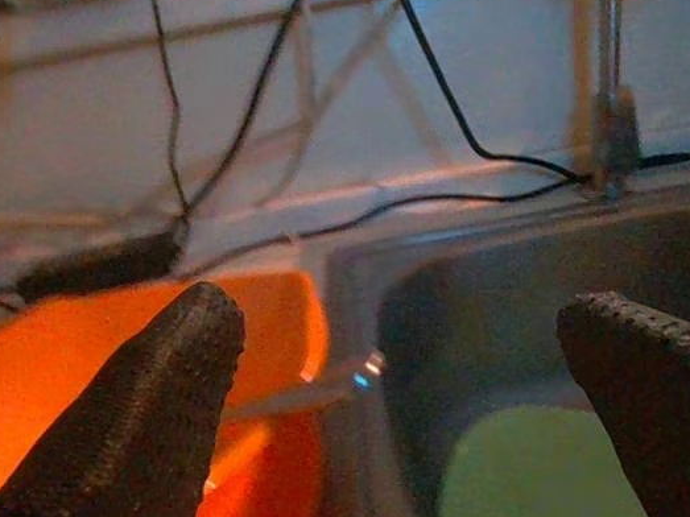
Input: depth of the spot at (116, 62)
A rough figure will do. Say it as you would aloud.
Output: four hundred fifty-two millimetres
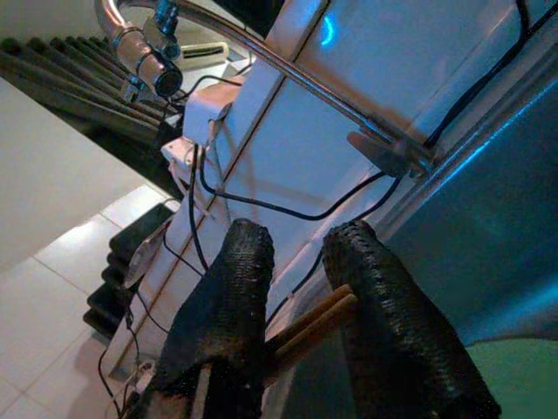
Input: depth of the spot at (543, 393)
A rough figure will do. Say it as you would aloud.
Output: two hundred sixty-nine millimetres
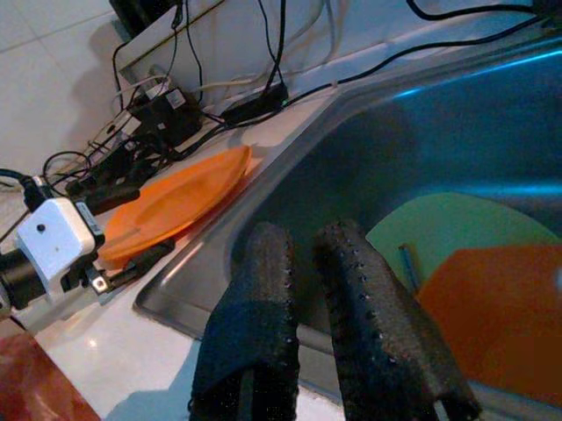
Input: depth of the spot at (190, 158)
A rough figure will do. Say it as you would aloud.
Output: six hundred thirty-eight millimetres
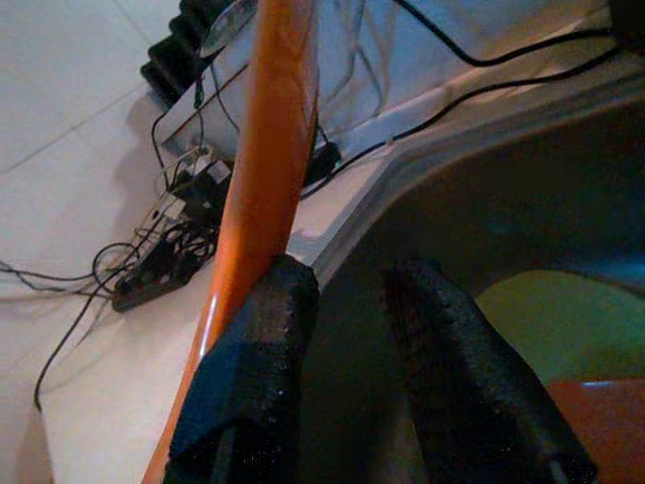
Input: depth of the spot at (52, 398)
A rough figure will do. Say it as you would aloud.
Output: five hundred ninety-two millimetres
